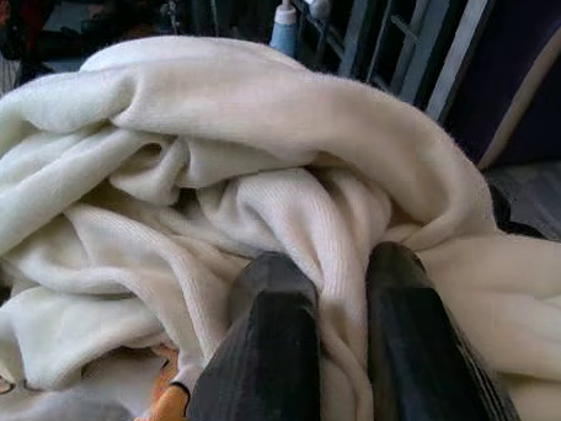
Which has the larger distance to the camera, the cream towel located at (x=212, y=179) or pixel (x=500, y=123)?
pixel (x=500, y=123)
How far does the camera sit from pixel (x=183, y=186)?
approx. 99 mm
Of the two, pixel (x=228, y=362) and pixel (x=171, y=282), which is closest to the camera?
pixel (x=228, y=362)
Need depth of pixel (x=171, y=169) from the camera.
approx. 96 mm
